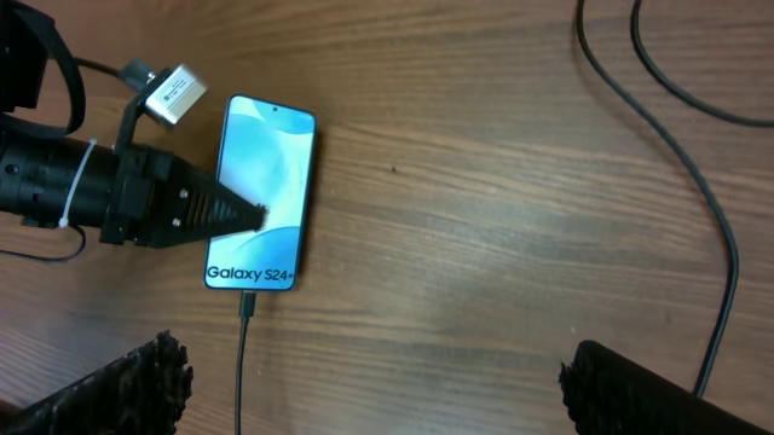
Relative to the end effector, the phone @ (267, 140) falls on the left.
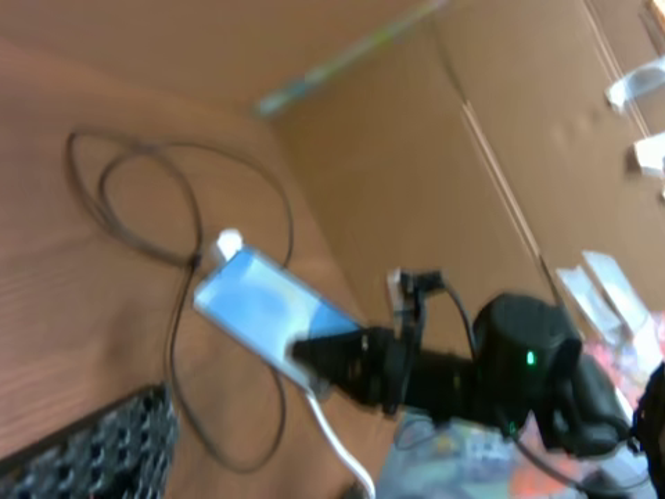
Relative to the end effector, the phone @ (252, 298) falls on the left.
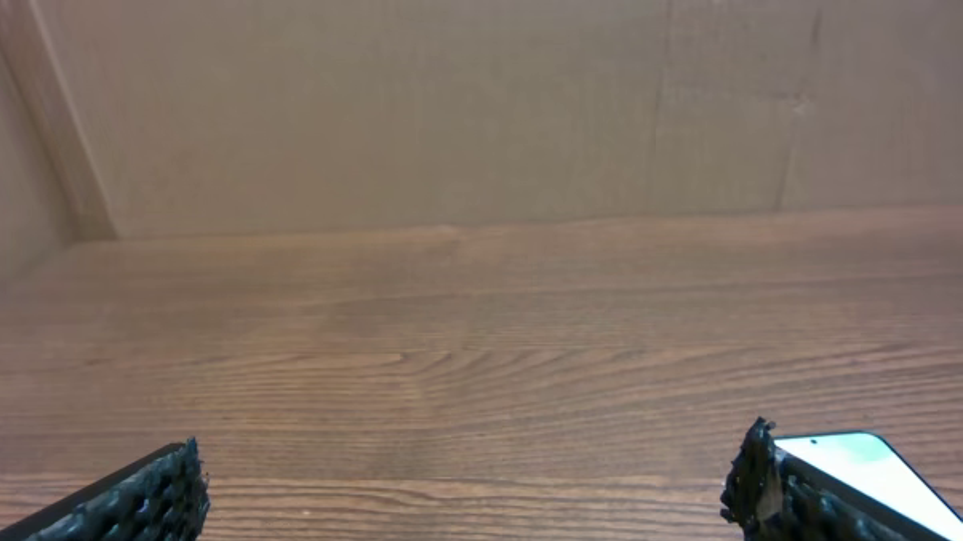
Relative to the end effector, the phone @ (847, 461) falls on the right.
